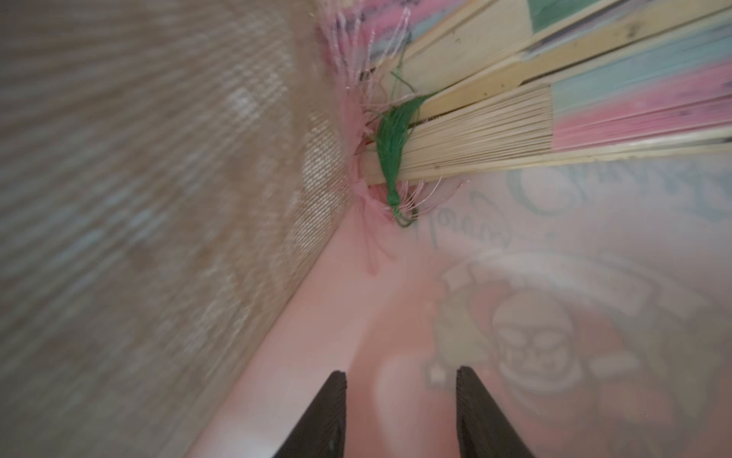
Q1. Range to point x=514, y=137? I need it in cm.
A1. 11.4 cm.

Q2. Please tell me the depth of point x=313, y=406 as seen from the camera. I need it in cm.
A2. 7.3 cm.

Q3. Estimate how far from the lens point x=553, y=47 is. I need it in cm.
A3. 9.4 cm.

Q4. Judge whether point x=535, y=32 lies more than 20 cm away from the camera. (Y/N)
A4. N.

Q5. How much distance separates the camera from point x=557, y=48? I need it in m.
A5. 0.094 m.

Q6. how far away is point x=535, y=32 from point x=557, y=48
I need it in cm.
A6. 1.0 cm.

